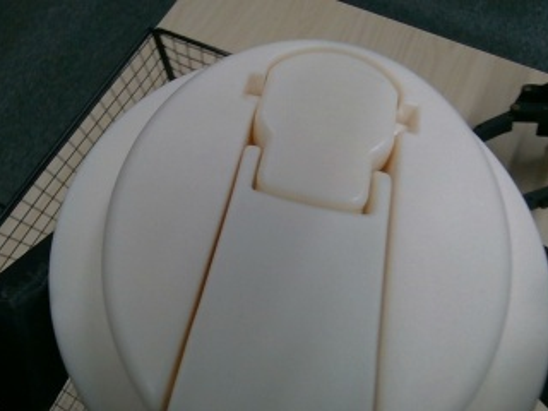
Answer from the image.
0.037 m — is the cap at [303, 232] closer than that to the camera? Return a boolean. false
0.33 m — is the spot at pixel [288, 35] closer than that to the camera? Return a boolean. false
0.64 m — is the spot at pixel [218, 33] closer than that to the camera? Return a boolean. true
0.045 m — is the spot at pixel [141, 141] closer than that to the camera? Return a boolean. false
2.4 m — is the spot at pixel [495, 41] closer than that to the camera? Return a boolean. true
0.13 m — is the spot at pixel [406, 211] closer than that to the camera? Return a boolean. true
